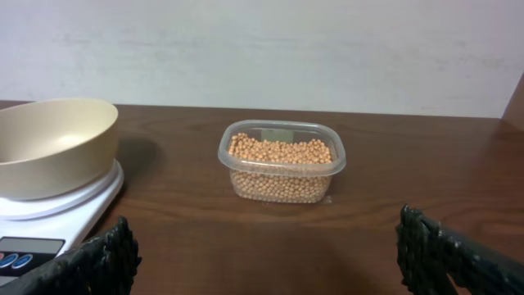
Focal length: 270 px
Lining my fingers up with the cream-white bowl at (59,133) takes a sideways move of 29 cm to the left.
The small white rectangular digital scale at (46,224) is at a depth of 28 cm.
The depth at the cream-white bowl is 38 cm.
Relative to the jaws, the side-to-side position of the small white rectangular digital scale is 23 cm to the left.
